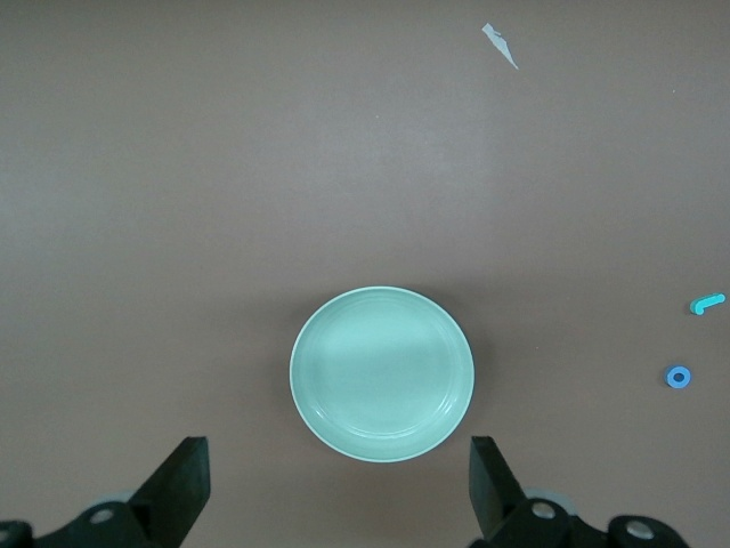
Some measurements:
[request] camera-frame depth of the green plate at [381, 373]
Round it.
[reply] 49 cm
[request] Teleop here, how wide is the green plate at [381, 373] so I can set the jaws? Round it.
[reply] 19 cm
